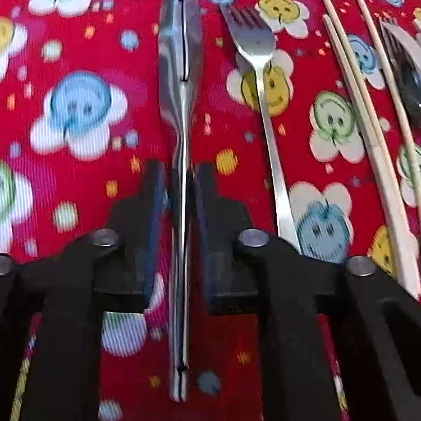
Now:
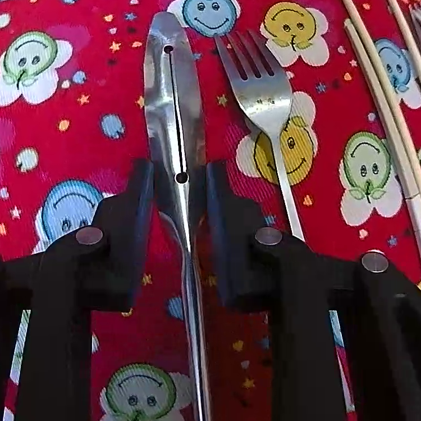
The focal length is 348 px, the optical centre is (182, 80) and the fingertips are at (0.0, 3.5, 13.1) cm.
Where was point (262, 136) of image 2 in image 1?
[248, 73]
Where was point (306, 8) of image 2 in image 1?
[293, 0]
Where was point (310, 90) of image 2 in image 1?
[290, 52]
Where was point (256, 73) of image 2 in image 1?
[249, 25]
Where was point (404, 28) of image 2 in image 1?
[373, 32]
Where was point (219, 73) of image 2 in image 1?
[219, 23]
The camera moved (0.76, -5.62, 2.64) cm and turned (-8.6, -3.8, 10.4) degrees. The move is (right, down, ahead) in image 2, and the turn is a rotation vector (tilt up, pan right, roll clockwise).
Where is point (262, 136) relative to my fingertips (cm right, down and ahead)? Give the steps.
Same point in image 1: (248, 73)
Lens distortion: small
Corrected for the turn = (248, 73) rotated by (8.6, 3.8, -10.4) degrees = (266, 6)
Disparity in y = 6 - 136 = -130 px
Pixels from centre = 6 - 80 = -74 px
Depth = (focal length * move down - pixels from centre * move ahead) / disparity = (348 * (-5.62) - (-74) * 2.64) / (-130) = (-1955.76 - (-195.36)) / (-130) = -1760.4 / (-130) = 13.5 cm
Right of the camera: about 3.2 cm
Down from the camera: about 2.3 cm
Offset = (right, down, depth) - fingertips = (3.2, 2.3, 13.5) - (0.0, 3.5, 13.1) = (3.2, -1.2, 0.4) cm
Would closing now pinch that exact spot? maybe
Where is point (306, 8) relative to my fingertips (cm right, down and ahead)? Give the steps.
Same point in image 1: (293, 0)
Lens distortion: significant, but it mostly cancels in the depth
Corrected for the turn = (293, 0) rotated by (8.6, 3.8, -10.4) degrees = (303, -83)
Disparity in y = -83 - 8 = -91 px
Pixels from centre = -83 - 80 = -163 px
Depth = (focal length * move down - pixels from centre * move ahead) / disparity = (348 * (-5.62) - (-163) * 2.64) / (-91) = (-1955.76 - (-430.32)) / (-91) = -1525.44 / (-91) = 16.8 cm
Right of the camera: about 6.4 cm
Down from the camera: about -3.7 cm
Offset = (right, down, depth) - fingertips = (6.4, -3.7, 16.8) - (0.0, 3.5, 13.1) = (6.4, -7.2, 3.7) cm
Would closing now pinch that exact spot? no
